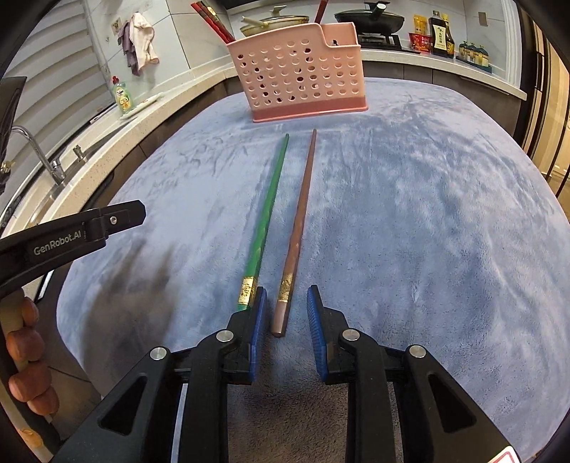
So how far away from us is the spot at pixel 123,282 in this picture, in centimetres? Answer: 17 cm.
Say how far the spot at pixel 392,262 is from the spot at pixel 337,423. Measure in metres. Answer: 0.10 m.
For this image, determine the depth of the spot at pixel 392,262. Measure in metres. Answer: 0.13 m.
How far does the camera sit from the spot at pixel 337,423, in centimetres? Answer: 8 cm.
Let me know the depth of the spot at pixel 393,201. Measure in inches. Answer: 6 in.
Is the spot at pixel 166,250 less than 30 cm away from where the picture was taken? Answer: Yes.
